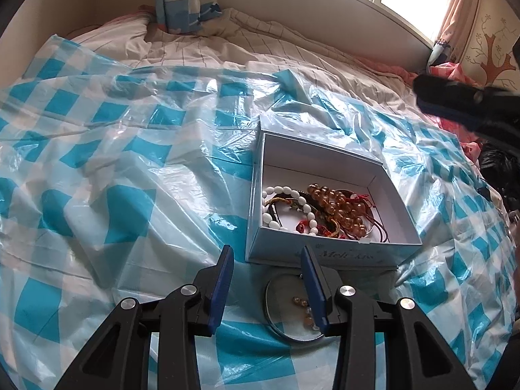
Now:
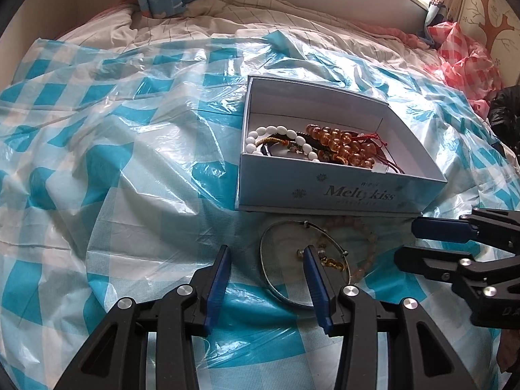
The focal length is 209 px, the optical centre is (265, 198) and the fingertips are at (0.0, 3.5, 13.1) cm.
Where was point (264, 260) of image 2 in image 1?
[267, 302]
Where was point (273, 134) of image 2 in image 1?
[279, 193]
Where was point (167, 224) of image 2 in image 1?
[191, 272]
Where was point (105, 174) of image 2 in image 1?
[130, 218]
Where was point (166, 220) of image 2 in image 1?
[191, 269]
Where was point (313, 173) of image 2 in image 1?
[311, 243]
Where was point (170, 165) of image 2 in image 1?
[189, 218]
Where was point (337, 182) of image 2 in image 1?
[329, 249]
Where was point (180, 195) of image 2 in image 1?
[201, 247]
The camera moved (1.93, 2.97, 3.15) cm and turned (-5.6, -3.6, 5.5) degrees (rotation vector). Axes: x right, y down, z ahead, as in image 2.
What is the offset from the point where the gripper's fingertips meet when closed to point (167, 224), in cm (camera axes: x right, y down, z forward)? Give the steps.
Match in image 1: (191, 272)
Lens distortion: small
Corrected for the turn = (191, 272) rotated by (5.6, 3.6, -5.5) degrees = (213, 254)
Shift in x = 213 − 167 = 46 px
Pixels from centre = 213 − 265 = -52 px
Depth = (focal length × move right − pixels from centre × move ahead) / shift = (209 × 1.93 − (-52) × 3.15) / 46 = (403.37 − (-163.8)) / 46 = 567.17 / 46 = 12.3 cm
Right of the camera ≈ -6.3 cm
Down from the camera ≈ 1.6 cm
Offset = (right, down, depth) − fingertips = (-6.3, 1.6, 12.3) − (0.0, 3.5, 13.1) = (-6.3, -1.9, -0.8) cm
Is that point where the fingertips would close? no
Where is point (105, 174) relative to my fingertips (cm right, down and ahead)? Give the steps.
Match in image 1: (130, 218)
Lens distortion: too large to triangulate
Depth by eye ≈ 11.9 cm
Right of the camera ≈ -11.7 cm
Down from the camera ≈ -1.8 cm
Offset = (right, down, depth) − fingertips = (-11.7, -1.8, 11.9) − (0.0, 3.5, 13.1) = (-11.7, -5.3, -1.2) cm
Is that point where the fingertips would close? no
